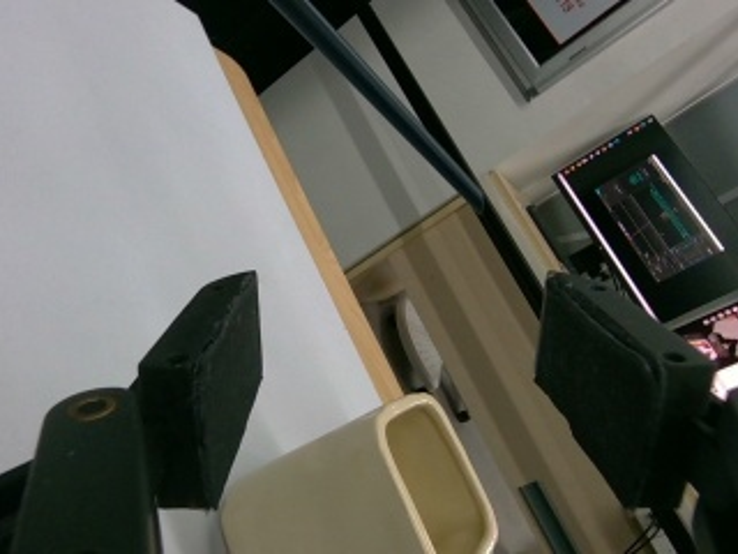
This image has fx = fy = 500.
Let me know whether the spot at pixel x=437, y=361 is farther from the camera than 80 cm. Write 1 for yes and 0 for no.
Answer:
1
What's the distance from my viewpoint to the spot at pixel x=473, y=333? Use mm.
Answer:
The spot at pixel x=473, y=333 sits about 1426 mm away.
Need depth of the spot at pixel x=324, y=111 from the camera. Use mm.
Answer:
Approximately 1647 mm.
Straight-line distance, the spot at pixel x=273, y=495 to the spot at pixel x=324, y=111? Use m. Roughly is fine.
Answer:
Best guess: 1.56 m.
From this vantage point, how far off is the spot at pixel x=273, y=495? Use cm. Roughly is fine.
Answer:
Roughly 23 cm from the viewpoint.
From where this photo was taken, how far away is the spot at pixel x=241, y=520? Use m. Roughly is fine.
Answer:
0.24 m or so.
